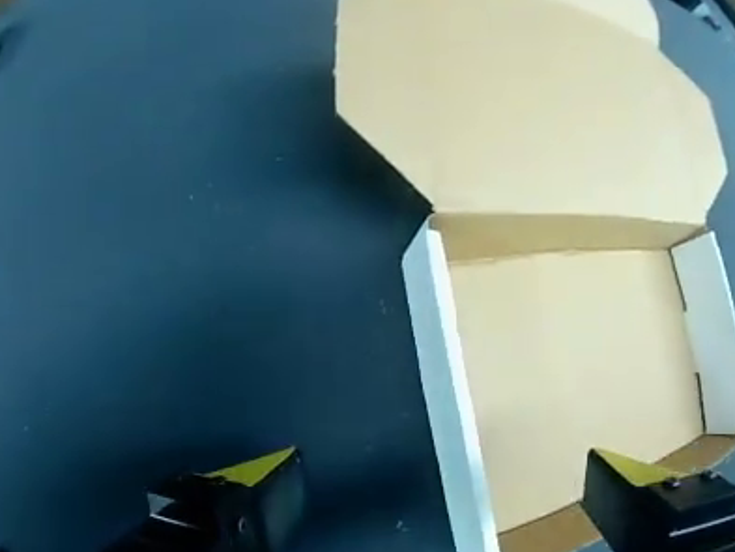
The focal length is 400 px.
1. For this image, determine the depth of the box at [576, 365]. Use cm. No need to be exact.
18cm
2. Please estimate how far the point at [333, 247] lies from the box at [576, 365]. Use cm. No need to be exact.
14cm
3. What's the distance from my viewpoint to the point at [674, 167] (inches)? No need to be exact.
7in
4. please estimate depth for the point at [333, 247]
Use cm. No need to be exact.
18cm
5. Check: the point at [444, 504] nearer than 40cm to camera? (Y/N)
Y
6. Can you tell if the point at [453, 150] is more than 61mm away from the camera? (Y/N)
Y
